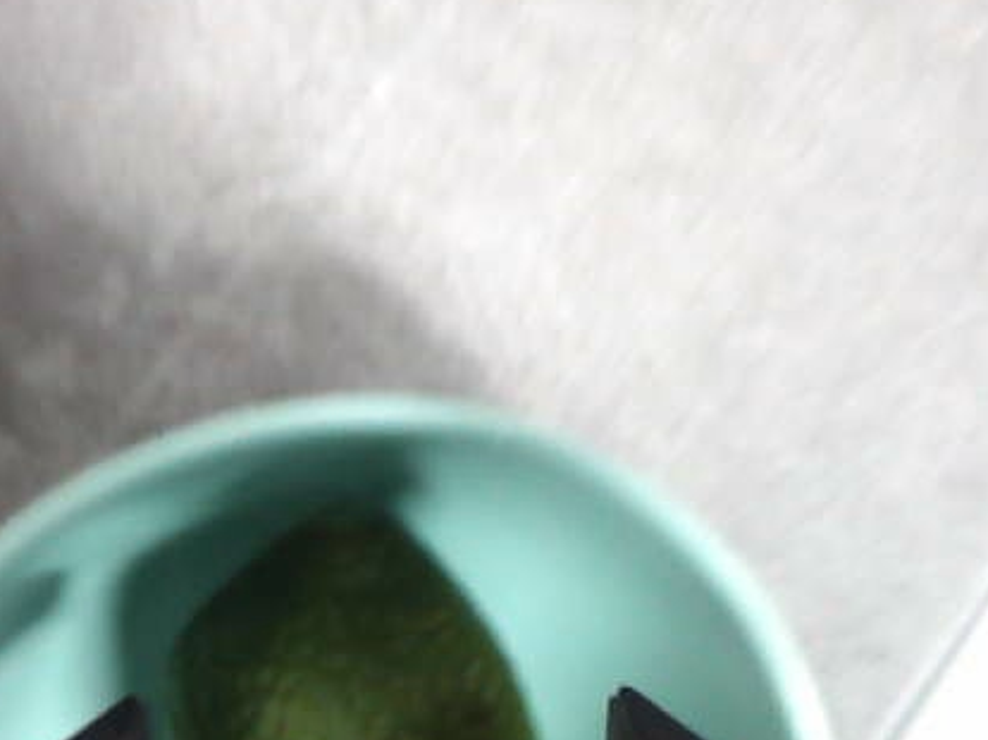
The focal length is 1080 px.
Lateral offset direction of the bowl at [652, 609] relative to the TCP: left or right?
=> right
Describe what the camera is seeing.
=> A blurry close-up of a teal bowl with a dark green item inside, sitting on a mottled light grey surface, with dark gripper tips at the bottom edge.
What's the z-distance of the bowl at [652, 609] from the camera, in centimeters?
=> ~16.5 centimetres
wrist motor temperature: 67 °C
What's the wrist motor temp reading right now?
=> The wrist motor temperature reads 67 °C.
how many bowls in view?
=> just one
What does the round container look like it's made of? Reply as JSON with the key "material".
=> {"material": "plastic"}
